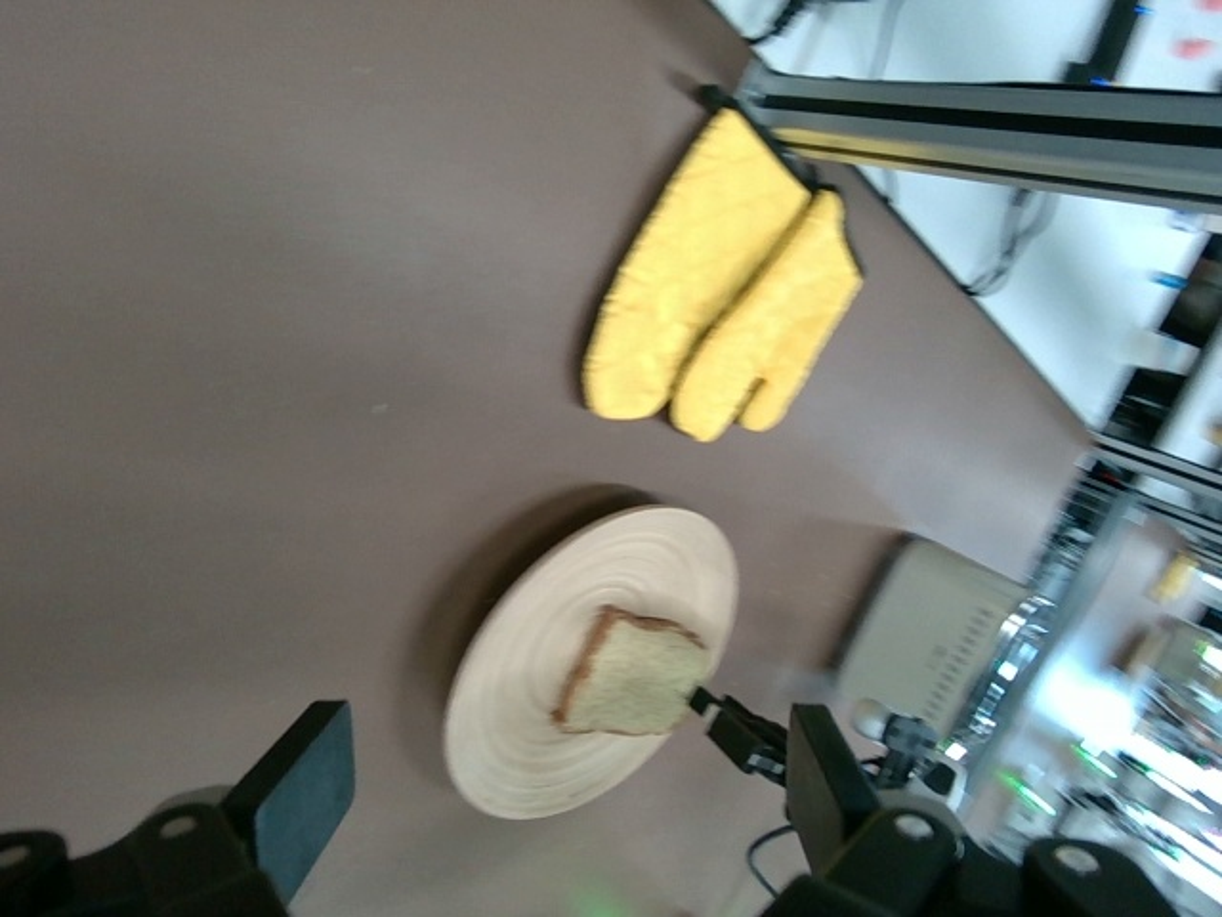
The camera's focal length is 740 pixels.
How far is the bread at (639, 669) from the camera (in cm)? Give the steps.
Physical size: about 11.5 cm
Opposite edges: (609, 732), (664, 619)
Size in pixels = sqrt((664 - 609)^2 + (732 - 619)^2) = 126 px
Distance = focal length * physical size / size in pixels = 740 * 11.5 / 126 = 67.5 cm
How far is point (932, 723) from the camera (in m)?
0.921
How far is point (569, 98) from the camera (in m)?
0.444
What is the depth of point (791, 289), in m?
0.599
